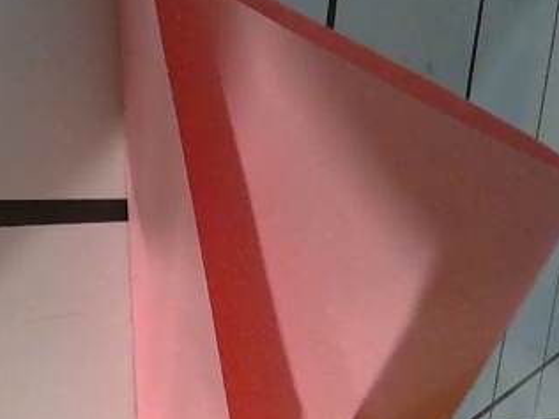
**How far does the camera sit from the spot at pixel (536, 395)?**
Estimated at 435mm.

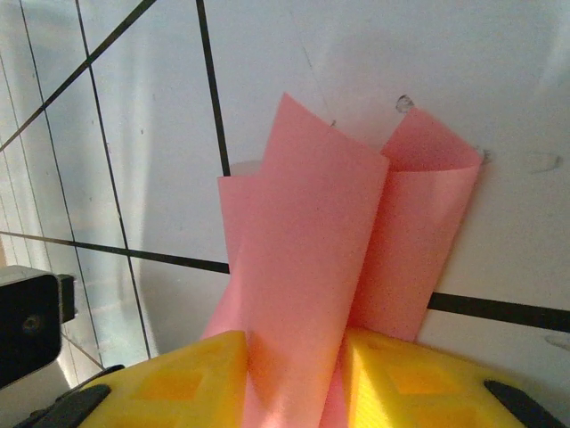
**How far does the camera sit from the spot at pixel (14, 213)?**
Estimated at 415mm.

